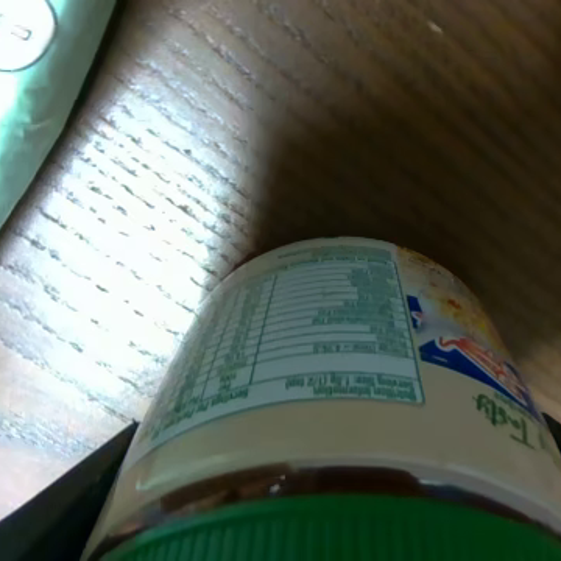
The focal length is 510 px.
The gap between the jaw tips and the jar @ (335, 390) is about 39 mm.
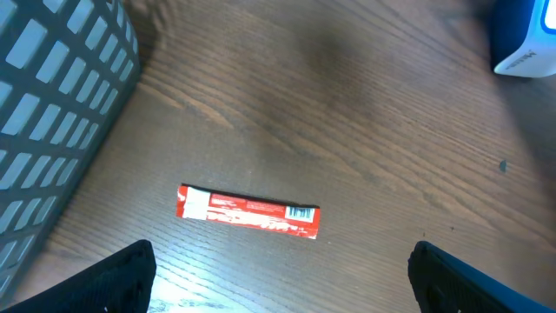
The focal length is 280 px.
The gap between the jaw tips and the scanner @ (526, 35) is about 402 mm.
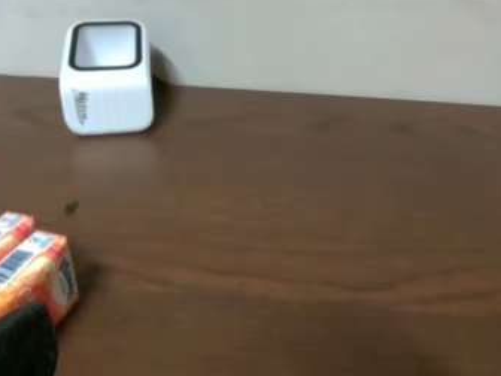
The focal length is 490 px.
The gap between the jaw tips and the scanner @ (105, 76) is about 440 mm.
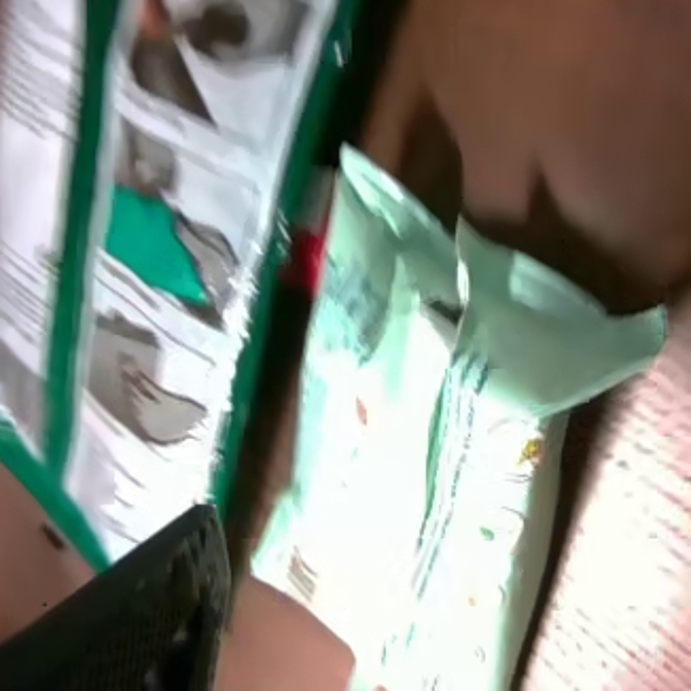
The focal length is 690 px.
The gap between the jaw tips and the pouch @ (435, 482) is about 42 mm.
